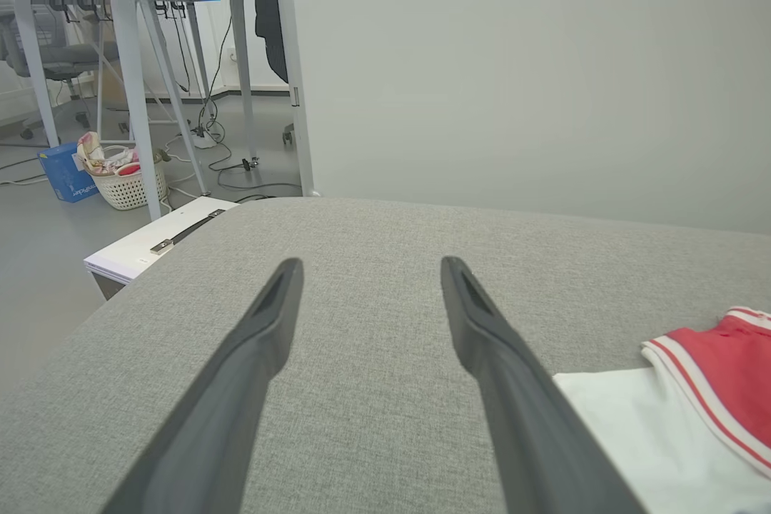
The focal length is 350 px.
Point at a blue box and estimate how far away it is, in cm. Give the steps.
Position in the image: (70, 179)
Opposite edges: (55, 147), (79, 199)
Size in pixels = √((79 - 55)² + (199 - 147)²) = 57 px
Physical size ≈ 20.5 cm
Distance from the camera = focal length × physical size / size in pixels = 350 × 20.5 / 57 = 125.9 cm
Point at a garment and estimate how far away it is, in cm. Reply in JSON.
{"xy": [698, 420], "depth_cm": 19.0}
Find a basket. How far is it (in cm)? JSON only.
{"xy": [121, 188], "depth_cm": 123.9}
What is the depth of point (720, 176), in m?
0.520
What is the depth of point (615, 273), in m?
0.300
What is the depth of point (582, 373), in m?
0.220
